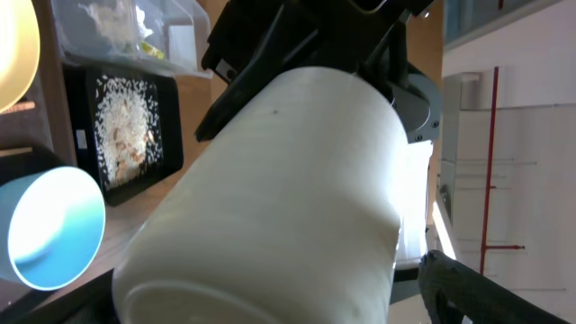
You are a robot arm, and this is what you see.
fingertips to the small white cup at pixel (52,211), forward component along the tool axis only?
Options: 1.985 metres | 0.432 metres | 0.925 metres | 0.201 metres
0.201 metres
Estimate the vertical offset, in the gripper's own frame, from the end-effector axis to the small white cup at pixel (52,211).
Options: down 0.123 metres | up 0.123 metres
down 0.123 metres
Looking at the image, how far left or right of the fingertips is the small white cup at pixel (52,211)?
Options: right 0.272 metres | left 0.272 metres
left 0.272 metres
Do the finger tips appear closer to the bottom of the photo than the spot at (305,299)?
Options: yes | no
no
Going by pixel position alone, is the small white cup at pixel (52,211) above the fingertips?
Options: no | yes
yes
